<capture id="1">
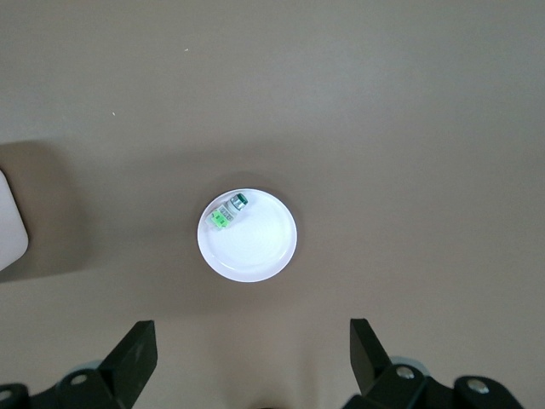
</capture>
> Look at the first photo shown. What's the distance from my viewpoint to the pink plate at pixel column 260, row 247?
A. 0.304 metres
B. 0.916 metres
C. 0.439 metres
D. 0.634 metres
D. 0.634 metres
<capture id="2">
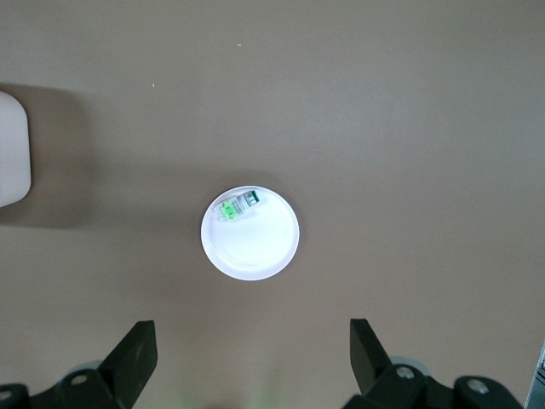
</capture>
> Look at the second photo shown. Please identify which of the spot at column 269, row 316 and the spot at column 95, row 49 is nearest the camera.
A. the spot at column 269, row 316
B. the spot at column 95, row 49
B. the spot at column 95, row 49
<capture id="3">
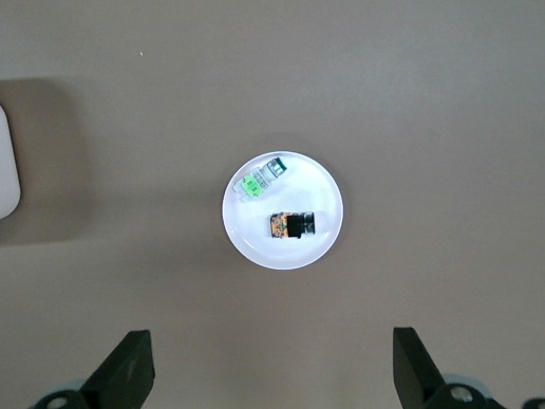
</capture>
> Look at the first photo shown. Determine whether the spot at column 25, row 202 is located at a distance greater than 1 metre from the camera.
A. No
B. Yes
A. No
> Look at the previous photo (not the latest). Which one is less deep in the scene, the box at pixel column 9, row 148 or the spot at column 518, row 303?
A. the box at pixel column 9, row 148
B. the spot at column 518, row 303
A. the box at pixel column 9, row 148
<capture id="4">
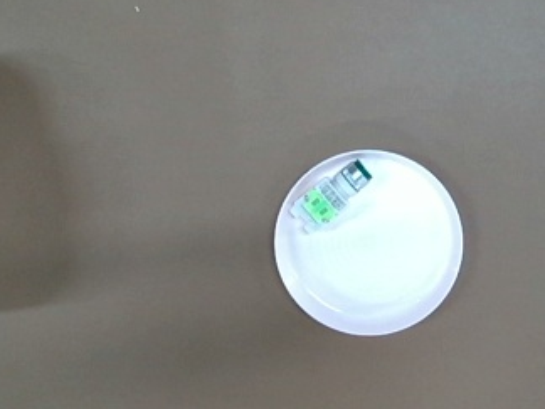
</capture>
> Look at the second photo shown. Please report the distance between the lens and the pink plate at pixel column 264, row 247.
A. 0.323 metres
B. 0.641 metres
B. 0.641 metres
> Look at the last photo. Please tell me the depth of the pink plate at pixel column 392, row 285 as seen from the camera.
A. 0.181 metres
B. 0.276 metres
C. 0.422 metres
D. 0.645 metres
D. 0.645 metres
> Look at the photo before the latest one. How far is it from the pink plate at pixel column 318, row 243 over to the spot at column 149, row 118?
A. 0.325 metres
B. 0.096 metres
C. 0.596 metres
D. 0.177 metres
A. 0.325 metres
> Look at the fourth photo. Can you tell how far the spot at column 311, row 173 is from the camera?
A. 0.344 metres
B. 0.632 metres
B. 0.632 metres
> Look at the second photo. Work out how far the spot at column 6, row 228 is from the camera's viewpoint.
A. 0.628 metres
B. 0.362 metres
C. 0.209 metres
A. 0.628 metres
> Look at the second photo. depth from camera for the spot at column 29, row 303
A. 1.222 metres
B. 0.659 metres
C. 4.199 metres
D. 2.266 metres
B. 0.659 metres
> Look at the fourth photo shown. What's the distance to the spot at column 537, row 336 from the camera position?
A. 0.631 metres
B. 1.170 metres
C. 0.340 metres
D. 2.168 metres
A. 0.631 metres
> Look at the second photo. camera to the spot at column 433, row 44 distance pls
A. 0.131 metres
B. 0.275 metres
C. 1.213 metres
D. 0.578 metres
D. 0.578 metres
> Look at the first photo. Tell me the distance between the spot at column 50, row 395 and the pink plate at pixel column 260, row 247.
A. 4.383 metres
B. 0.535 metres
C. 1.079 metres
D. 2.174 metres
B. 0.535 metres
